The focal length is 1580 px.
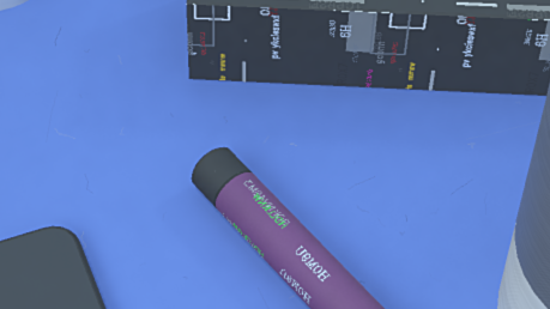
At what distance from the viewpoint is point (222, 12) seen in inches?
21.24

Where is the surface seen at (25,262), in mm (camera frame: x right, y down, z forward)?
(-81, 35, 510)

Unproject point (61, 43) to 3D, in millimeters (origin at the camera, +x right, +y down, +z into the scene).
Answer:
(-78, -41, 579)

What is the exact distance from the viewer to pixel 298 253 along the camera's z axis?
1.656 ft

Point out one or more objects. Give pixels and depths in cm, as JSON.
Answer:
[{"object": "marker", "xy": [336, 296], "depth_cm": 49.6}]

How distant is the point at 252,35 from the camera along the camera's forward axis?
54.8 centimetres

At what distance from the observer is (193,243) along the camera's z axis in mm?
526

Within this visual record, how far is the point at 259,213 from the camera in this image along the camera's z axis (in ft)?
1.686

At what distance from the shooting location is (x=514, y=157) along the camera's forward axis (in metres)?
0.551

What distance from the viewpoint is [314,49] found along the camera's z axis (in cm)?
55.3

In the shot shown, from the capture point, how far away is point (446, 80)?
22.15 inches
